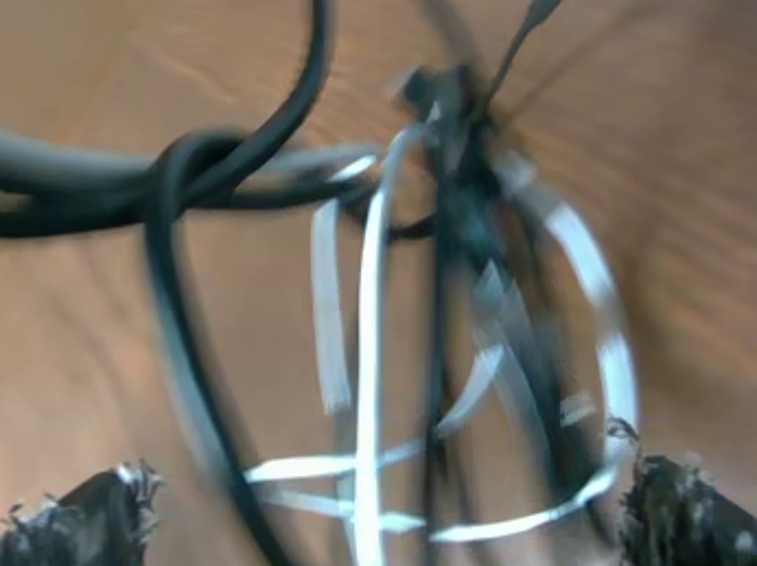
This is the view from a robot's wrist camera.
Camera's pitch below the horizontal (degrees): 46
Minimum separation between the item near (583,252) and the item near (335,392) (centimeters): 11.8
